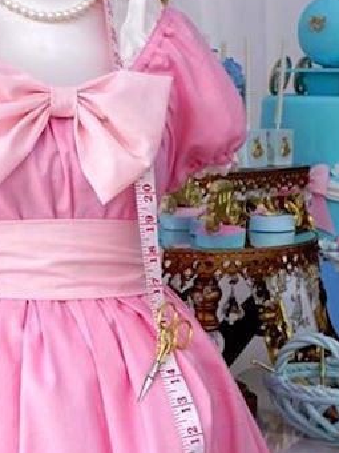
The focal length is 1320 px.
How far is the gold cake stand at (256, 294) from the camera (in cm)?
160.6
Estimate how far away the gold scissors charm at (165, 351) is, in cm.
99.8
